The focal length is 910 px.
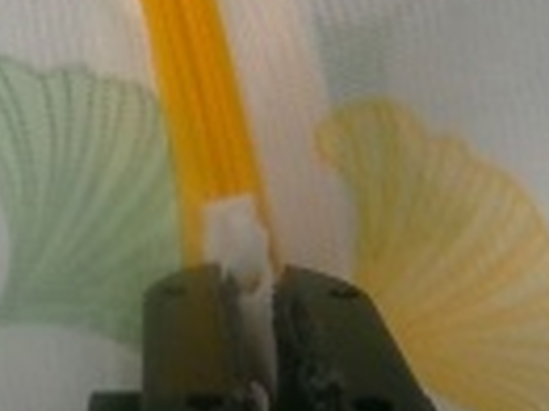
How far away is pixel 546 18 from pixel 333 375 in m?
0.088

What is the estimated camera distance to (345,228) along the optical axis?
0.118 meters

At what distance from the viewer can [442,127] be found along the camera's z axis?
0.124m

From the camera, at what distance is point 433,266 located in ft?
0.383

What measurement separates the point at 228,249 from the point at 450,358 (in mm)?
30

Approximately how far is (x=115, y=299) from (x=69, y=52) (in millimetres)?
33

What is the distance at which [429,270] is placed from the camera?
11.6cm

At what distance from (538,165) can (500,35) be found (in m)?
0.020

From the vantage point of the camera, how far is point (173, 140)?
0.115 metres

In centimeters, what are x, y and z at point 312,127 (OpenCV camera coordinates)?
(0.4, -1.0, 12.1)

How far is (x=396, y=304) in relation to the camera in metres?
0.115

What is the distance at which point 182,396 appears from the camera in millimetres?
76

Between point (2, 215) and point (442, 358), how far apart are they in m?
0.056

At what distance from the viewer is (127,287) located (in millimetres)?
109

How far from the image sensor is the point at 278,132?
119 millimetres

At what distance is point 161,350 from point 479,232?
5.2 cm

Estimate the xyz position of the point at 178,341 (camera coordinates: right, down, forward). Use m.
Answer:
(-0.009, 0.013, 0.085)

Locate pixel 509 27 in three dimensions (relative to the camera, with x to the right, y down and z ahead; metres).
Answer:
(0.034, -0.026, 0.144)
